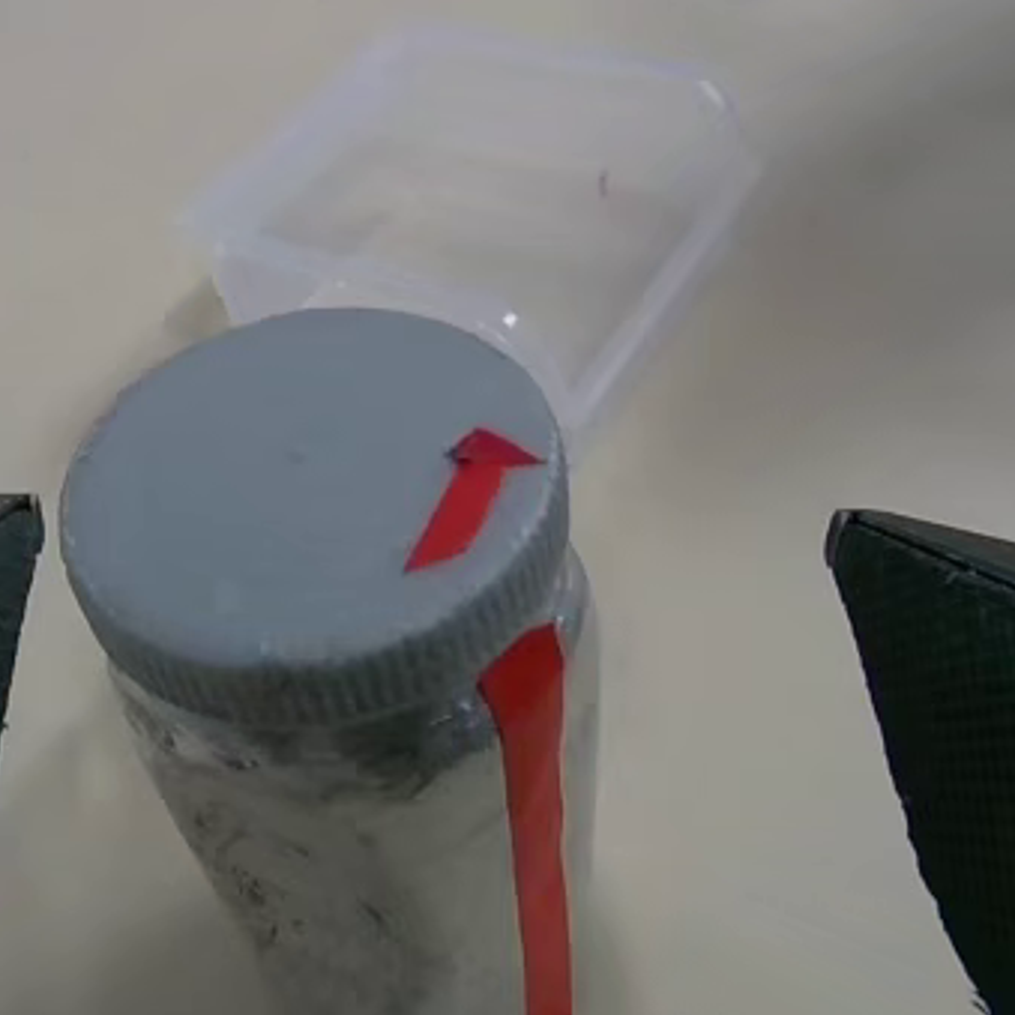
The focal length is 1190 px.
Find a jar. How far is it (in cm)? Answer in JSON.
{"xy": [312, 522], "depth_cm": 10.4}
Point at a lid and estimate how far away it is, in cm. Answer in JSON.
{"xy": [258, 486], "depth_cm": 10.8}
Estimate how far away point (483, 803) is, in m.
0.111
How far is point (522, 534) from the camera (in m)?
0.100
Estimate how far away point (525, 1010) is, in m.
0.142
